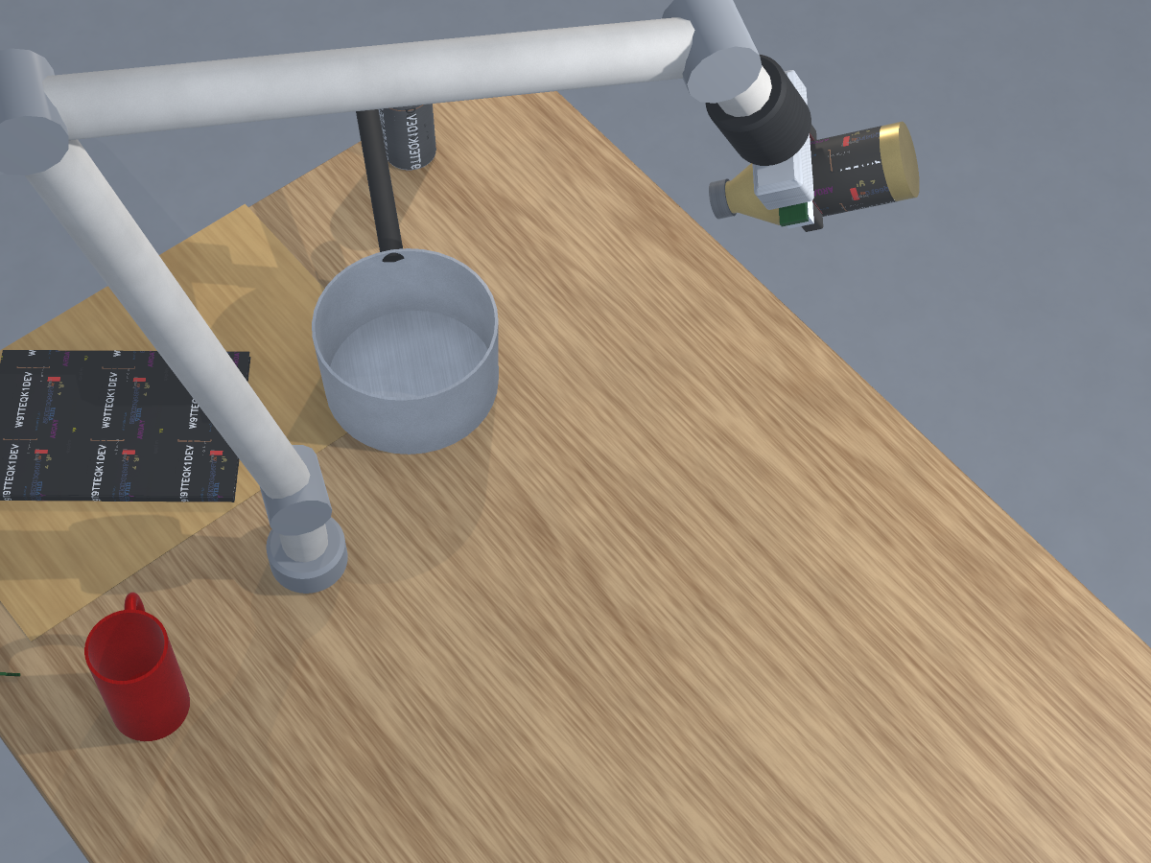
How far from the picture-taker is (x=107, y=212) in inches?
52.35

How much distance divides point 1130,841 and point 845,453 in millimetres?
433

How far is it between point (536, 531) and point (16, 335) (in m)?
1.272

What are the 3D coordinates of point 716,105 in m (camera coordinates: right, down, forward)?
(0.100, -0.232, 1.435)

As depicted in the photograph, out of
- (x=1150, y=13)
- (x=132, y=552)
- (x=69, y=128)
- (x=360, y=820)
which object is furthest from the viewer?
(x=1150, y=13)

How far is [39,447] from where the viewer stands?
1862 mm

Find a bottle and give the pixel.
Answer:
[837,175]

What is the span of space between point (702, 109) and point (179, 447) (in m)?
1.414

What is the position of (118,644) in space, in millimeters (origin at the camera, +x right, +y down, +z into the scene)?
(-384, 179, 1692)

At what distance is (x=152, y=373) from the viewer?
1.907 metres

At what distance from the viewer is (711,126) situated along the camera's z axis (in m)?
3.043

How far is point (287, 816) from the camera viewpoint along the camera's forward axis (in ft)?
5.515

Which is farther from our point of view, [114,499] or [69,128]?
[114,499]

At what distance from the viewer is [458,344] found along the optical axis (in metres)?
1.933

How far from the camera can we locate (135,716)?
1.674 meters

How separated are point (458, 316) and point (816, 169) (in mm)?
512

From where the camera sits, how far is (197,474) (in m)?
1.848

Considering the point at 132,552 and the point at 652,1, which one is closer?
the point at 132,552
